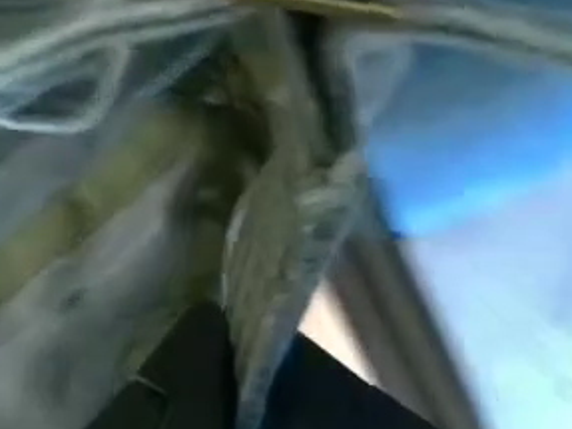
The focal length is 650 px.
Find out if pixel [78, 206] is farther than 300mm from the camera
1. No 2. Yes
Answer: 1. No
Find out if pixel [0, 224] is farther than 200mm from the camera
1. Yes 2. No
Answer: 2. No
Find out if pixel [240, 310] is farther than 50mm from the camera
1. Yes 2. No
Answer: 1. Yes
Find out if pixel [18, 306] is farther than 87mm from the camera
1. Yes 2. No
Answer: 1. Yes
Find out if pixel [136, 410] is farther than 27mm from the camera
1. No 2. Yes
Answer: 2. Yes
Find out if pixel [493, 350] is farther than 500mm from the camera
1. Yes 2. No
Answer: 1. Yes
